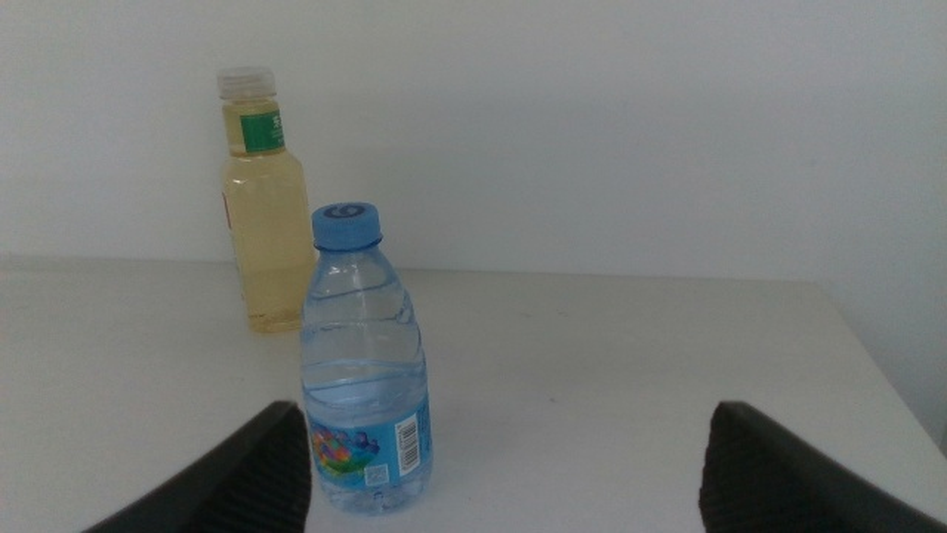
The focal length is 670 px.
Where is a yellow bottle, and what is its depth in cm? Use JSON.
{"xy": [264, 200], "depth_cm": 50.8}
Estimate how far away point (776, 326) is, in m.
0.55
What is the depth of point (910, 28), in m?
0.52
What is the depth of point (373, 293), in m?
0.32
